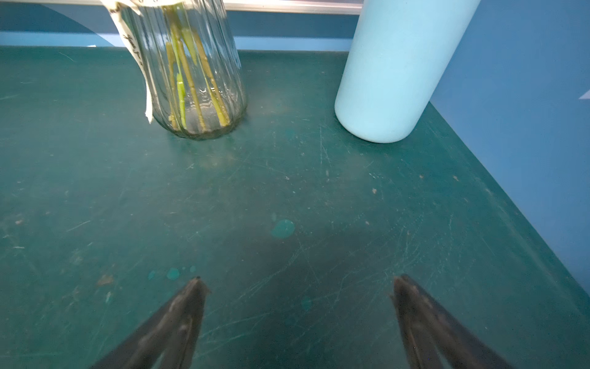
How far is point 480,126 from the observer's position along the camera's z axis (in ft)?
0.888

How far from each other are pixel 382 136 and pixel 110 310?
280 mm

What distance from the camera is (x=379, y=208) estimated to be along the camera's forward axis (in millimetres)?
203

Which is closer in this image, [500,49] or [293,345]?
[293,345]

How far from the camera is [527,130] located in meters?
0.222

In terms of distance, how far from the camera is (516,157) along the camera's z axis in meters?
0.227

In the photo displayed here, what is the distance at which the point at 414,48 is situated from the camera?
0.178m

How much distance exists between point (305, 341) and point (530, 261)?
0.208 meters

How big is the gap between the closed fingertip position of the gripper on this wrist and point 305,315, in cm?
6.5

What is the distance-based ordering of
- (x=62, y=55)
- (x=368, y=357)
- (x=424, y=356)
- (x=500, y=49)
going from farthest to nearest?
(x=62, y=55) → (x=500, y=49) → (x=368, y=357) → (x=424, y=356)

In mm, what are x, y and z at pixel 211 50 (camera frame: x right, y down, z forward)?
(-74, -103, 184)

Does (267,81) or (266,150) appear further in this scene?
(267,81)

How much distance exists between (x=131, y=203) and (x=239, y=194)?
9.5cm

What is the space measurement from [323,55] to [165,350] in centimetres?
43.0

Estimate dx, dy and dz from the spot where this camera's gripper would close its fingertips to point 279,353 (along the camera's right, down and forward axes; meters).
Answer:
(-0.014, 0.055, 0.037)

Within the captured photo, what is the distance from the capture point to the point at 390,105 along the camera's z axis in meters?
0.217

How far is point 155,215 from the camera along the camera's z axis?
0.180 m

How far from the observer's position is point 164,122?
213 mm

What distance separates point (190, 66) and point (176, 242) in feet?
0.464

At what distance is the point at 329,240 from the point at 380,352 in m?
0.076

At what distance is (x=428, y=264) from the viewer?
0.173m

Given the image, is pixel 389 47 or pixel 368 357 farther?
pixel 389 47

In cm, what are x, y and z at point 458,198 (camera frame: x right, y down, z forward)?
(17.3, 2.3, 21.8)

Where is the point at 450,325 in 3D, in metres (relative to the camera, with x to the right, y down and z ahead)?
(0.050, 0.045, 0.066)

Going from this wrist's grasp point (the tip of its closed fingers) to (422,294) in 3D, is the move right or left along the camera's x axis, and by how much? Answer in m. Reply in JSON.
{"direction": "right", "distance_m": 0.045}

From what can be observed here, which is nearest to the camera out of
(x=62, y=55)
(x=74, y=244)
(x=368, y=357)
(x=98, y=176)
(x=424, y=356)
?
(x=424, y=356)

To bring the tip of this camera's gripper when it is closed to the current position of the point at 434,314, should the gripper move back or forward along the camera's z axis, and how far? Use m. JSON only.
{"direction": "back", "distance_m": 0.022}
